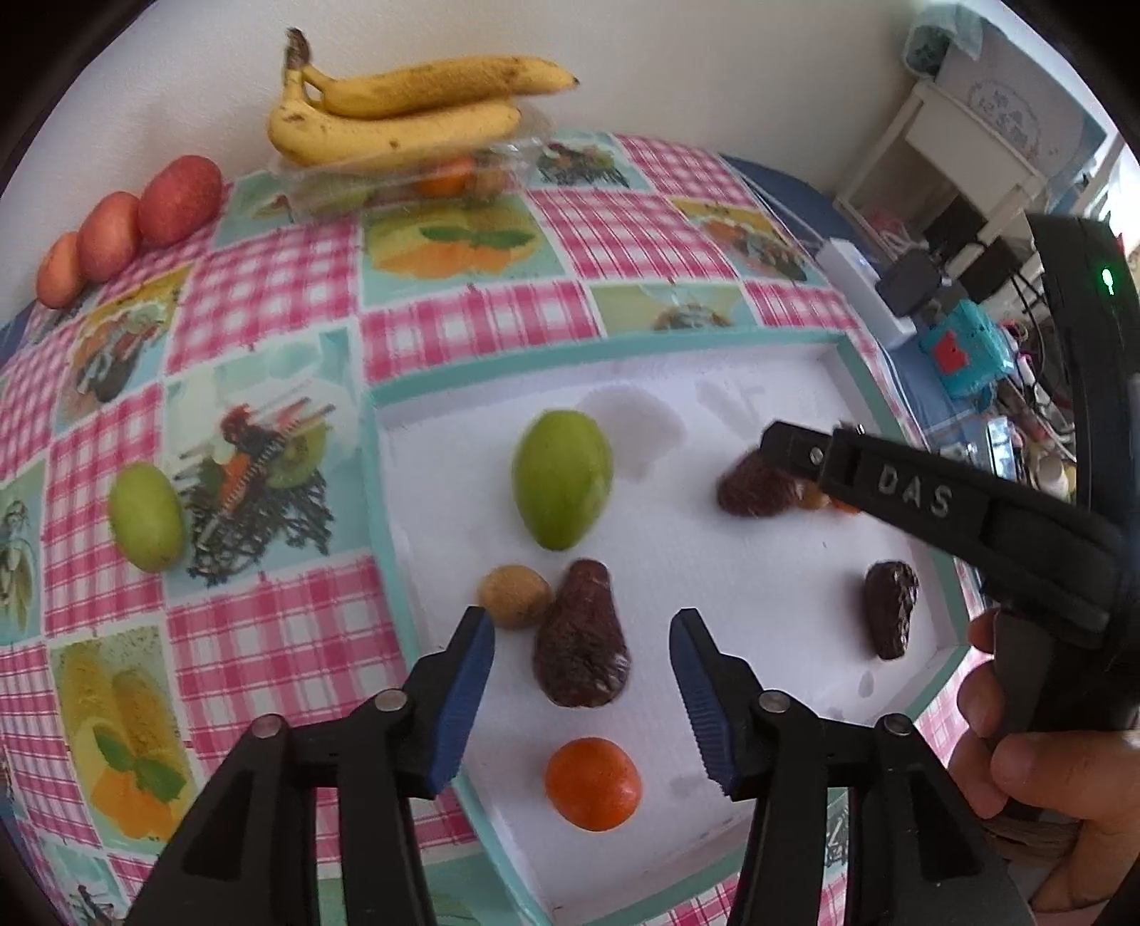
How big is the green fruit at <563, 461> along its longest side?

about 2.0 inches

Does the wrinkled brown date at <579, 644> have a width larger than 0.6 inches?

yes

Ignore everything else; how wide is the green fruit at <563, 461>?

about 1.4 inches

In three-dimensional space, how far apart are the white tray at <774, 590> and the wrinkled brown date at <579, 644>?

about 4.2 inches

